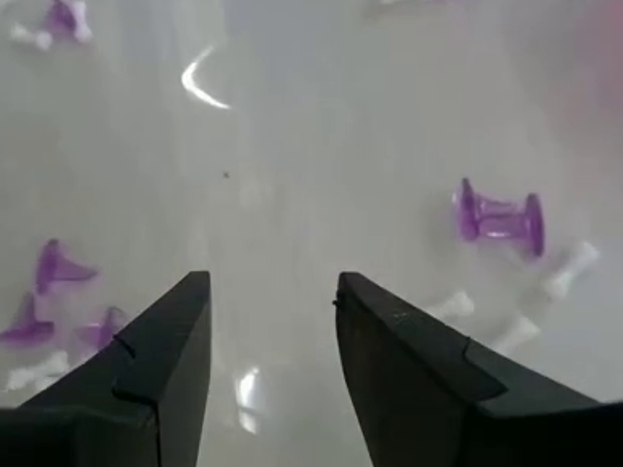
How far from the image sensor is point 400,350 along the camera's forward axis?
0.261 ft

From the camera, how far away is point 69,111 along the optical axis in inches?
9.17

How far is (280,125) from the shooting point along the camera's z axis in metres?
0.227

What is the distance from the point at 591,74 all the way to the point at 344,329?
0.186 m

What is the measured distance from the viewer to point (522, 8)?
24.3cm

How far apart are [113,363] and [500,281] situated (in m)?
0.164

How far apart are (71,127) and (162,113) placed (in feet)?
0.146

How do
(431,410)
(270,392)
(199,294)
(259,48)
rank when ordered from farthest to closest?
(259,48) > (270,392) > (199,294) > (431,410)

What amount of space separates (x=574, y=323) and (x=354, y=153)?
0.329 feet

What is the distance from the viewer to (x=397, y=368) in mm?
81

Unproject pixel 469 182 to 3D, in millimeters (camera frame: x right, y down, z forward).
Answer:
(61, -20, 215)

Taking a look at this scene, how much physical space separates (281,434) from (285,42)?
0.169 m

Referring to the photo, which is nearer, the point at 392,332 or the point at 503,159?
the point at 392,332

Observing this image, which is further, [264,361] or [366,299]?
[264,361]

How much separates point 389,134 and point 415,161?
16 millimetres

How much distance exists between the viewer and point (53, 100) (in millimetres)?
236

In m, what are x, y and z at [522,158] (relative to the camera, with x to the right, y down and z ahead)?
(0.082, -0.030, 0.218)

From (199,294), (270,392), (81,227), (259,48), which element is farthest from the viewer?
(259,48)

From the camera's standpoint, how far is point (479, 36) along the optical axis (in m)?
0.239

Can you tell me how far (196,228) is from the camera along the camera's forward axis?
21.1 cm

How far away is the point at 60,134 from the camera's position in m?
0.229

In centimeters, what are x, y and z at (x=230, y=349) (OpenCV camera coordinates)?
(-3.1, 4.3, 19.5)

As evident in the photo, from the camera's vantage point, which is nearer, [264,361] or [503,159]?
[264,361]
